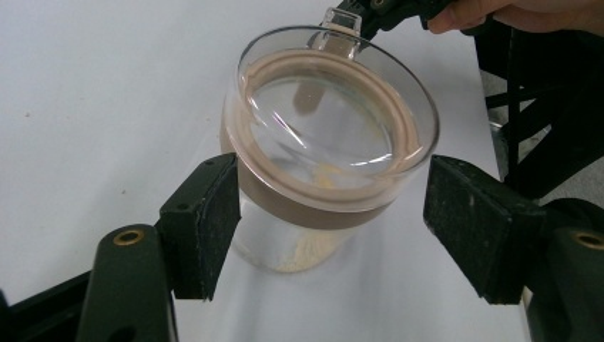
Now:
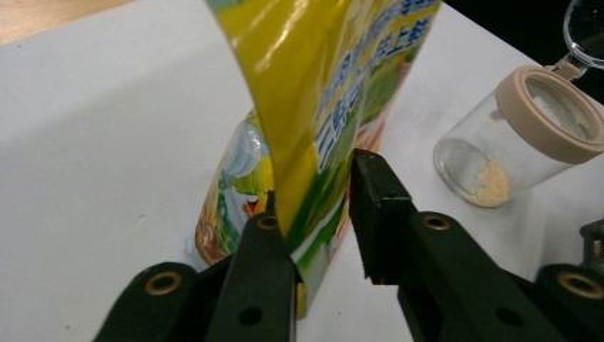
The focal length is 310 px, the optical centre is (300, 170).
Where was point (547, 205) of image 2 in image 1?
[404, 206]
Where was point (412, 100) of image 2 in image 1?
[180, 126]
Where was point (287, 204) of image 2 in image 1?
moved
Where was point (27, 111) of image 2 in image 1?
out of view
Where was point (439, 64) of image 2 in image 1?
[225, 45]
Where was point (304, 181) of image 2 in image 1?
moved
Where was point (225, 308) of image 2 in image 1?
on the gripper
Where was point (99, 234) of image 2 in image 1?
out of view
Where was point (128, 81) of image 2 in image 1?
out of view
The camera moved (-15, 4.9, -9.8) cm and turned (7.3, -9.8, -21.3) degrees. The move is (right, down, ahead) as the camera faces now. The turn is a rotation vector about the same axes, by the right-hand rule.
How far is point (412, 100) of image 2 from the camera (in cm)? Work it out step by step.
Match in image 1: (180, 126)
Lens distortion: small
Without the rotation = (180, 126) rotated by (-7.3, 9.8, 21.3) degrees = (253, 137)
Shift in x = 253 - 412 = -159 px
Pixels from centre = 253 - 300 = -47 px
Depth = (focal length * move right - pixels from centre * move ahead) / shift = (310 * (-15) - (-47) * (-9.8)) / (-159) = (-4650 - 460.6) / (-159) = -5110.6 / (-159) = 32.1 cm
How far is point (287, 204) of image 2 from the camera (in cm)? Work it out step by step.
Match in image 1: it moved, so can't triangulate
Depth by eye ~ 6.2 cm
